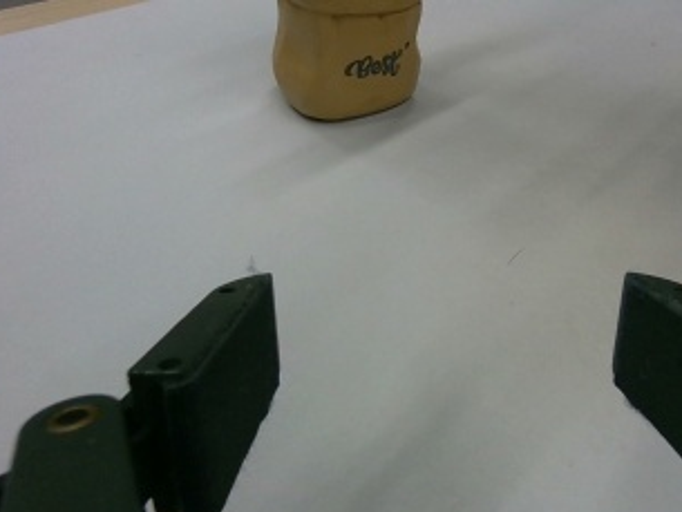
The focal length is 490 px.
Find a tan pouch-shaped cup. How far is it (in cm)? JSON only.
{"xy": [345, 41], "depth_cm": 23.7}
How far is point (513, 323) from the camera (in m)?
0.192
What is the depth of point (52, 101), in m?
0.267
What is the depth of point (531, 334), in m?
0.189
